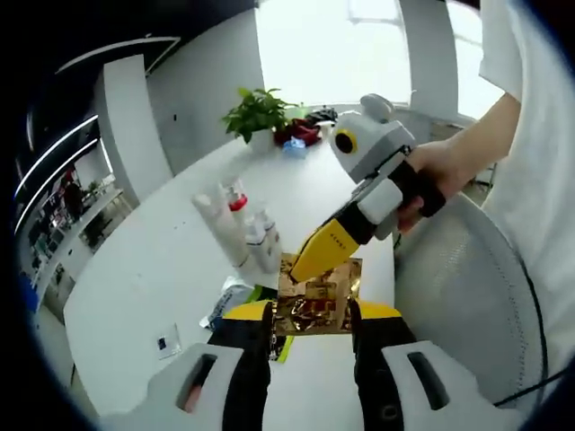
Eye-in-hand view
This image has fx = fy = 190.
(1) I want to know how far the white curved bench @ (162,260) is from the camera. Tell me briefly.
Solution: About 39 centimeters from the camera.
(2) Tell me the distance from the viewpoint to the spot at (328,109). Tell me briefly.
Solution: 138 centimeters or so.
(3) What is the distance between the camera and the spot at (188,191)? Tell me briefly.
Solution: Estimated at 71 centimeters.
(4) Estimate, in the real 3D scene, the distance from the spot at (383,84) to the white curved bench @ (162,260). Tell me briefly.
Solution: 242 centimeters
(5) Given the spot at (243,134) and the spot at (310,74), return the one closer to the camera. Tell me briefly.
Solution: The spot at (243,134) is in front.
